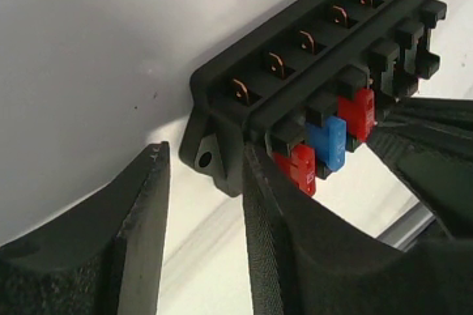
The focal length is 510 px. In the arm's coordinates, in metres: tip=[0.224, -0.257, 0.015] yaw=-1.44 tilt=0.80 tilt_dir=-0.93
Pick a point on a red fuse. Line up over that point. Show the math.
Red fuse: at (357, 111)
Where the gripper would land: (185, 148)
Offset right in the image ≈ 0.037 m
Offset up in the image ≈ 0.011 m
Image right, in the arm's axes = (cos(yaw), sin(yaw)) = (cos(-1.44), sin(-1.44)) = (0.130, -0.991)
Image up, in the arm's axes = (-sin(yaw), cos(yaw)) = (0.991, 0.130)
Move = offset right * image right + offset up * image up = 0.037 * (0.130, -0.991) + 0.011 * (0.991, 0.130) = (0.016, -0.035) m
New position = tip + move = (0.224, -0.257) + (0.016, -0.035) = (0.240, -0.292) m
Distance to move = sqrt(0.016^2 + (-0.035)^2) = 0.038 m
Lined up to begin with (within 0.02 m)? 0.038 >= 0.02, so no
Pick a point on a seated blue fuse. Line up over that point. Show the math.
Seated blue fuse: at (328, 140)
Where the gripper would land: (185, 148)
Offset right in the image ≈ 0.023 m
Offset up in the image ≈ 0.009 m
Image right, in the arm's axes = (cos(yaw), sin(yaw)) = (cos(-1.44), sin(-1.44)) = (0.130, -0.991)
Image up, in the arm's axes = (-sin(yaw), cos(yaw)) = (0.991, 0.130)
Move = offset right * image right + offset up * image up = 0.023 * (0.130, -0.991) + 0.009 * (0.991, 0.130) = (0.012, -0.022) m
New position = tip + move = (0.224, -0.257) + (0.012, -0.022) = (0.236, -0.279) m
Distance to move = sqrt(0.012^2 + (-0.022)^2) = 0.025 m
Lined up to begin with (within 0.02 m)? 0.025 >= 0.02, so no
